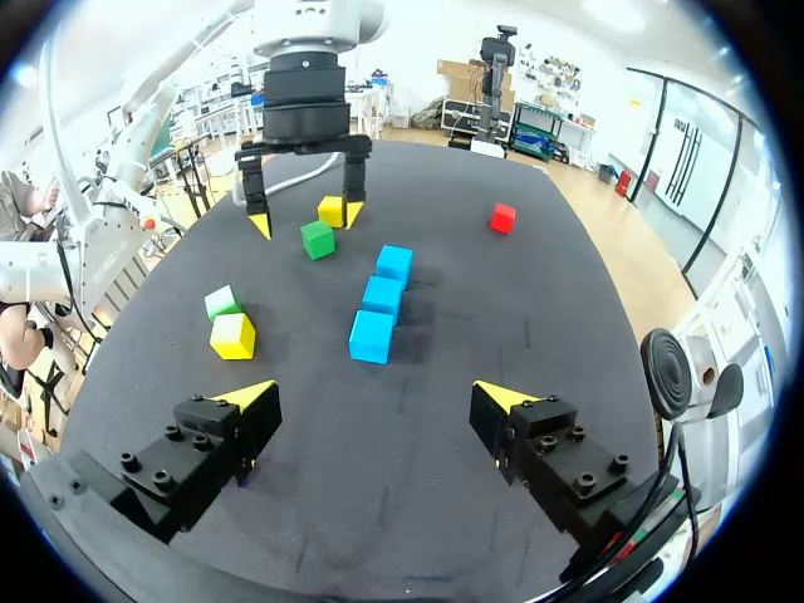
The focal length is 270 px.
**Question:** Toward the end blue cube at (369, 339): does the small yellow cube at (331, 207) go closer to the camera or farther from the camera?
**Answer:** closer

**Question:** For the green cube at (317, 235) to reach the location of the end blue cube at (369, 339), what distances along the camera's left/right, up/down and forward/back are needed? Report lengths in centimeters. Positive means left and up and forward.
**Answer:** -6.2, -9.7, -8.3

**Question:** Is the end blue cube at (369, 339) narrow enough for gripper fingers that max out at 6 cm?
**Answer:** yep

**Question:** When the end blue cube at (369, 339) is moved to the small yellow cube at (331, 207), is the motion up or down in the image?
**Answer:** up

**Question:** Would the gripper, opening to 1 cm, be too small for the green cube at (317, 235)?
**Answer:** yep

